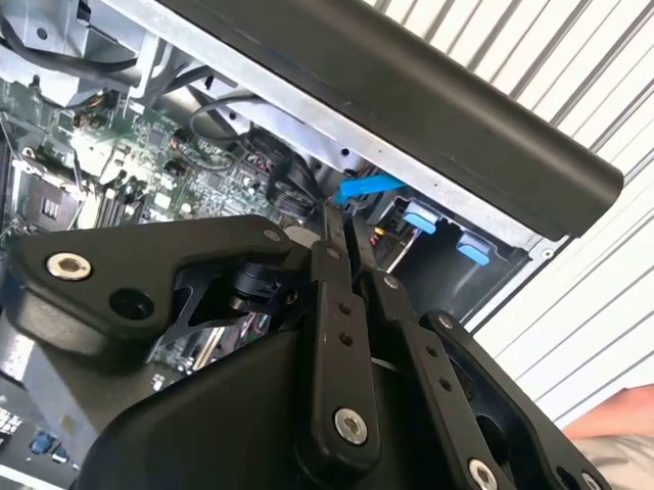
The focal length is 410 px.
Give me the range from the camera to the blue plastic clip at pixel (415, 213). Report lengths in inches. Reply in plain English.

Measured from the camera, the blue plastic clip at pixel (415, 213) is 7.5in away.

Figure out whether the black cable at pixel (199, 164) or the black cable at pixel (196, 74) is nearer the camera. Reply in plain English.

In the comparison between the black cable at pixel (196, 74) and the black cable at pixel (199, 164), the closer to the camera is the black cable at pixel (196, 74).

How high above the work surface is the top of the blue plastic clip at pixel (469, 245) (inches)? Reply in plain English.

The top of the blue plastic clip at pixel (469, 245) is 6.0in above the work surface.

